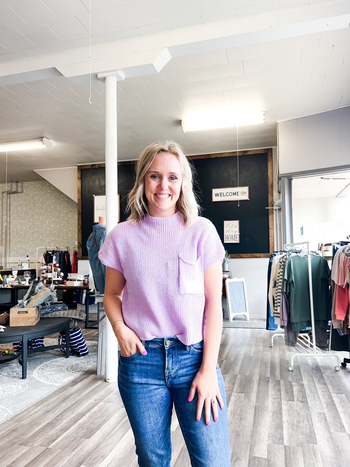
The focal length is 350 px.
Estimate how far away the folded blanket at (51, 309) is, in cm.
466.4
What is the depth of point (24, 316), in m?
3.912
